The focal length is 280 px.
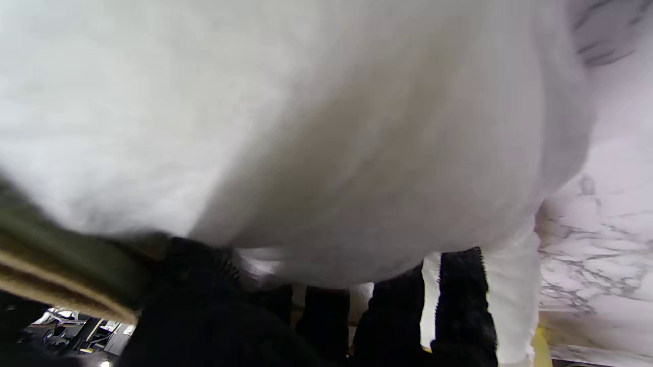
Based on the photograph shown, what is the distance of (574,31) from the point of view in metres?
0.09

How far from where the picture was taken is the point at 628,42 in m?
0.09

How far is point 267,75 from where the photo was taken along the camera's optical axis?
65 mm

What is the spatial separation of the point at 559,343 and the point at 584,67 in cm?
36.7

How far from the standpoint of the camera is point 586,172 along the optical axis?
0.435 feet

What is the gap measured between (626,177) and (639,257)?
0.267ft

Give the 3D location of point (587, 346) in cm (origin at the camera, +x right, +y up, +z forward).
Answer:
(29.7, -16.9, 30.3)

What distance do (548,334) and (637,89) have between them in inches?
12.80

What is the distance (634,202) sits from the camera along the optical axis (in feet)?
0.45

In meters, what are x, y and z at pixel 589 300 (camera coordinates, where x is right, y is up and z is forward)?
(0.222, -0.087, 0.226)

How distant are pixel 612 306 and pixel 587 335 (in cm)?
8.7

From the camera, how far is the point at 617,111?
107 mm

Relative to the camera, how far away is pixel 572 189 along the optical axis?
5.66 inches

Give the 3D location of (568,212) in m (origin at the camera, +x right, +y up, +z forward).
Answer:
(0.141, -0.010, 0.157)

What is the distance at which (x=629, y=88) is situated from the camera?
3.90 inches

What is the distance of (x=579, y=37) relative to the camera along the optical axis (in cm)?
9.0

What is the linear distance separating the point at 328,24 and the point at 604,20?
9.3cm
